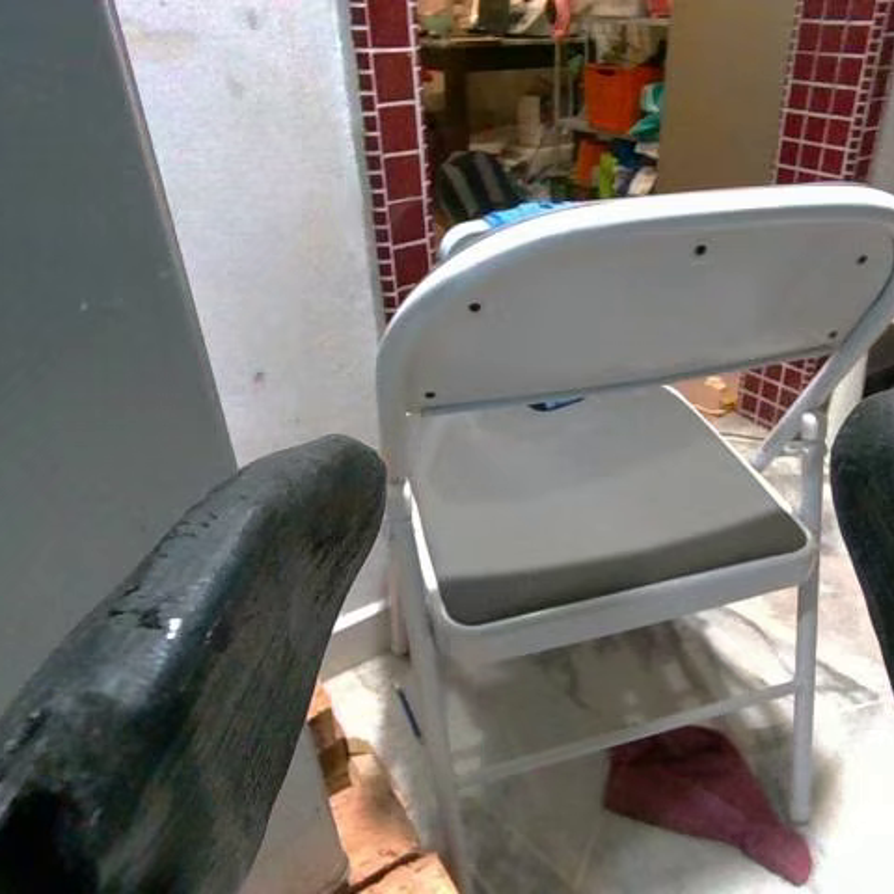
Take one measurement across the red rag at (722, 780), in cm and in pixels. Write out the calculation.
Actual size ≈ 11.9 cm
Opposite edges: (701, 836), (735, 750)
Apparent size = √((735 − 701)² + (836 − 750)²) = 92 px
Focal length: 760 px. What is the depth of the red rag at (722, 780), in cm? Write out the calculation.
Distance from the camera = focal length × actual size ÷ apparent size = 760 × 11.9 ÷ 92 = 98.3 cm
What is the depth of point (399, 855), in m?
0.685
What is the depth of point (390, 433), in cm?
58.2
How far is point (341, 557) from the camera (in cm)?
9.3
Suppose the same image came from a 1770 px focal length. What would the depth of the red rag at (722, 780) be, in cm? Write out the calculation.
Distance from the camera = focal length × actual size ÷ apparent size = 1770 × 11.9 ÷ 92 = 228.9 cm
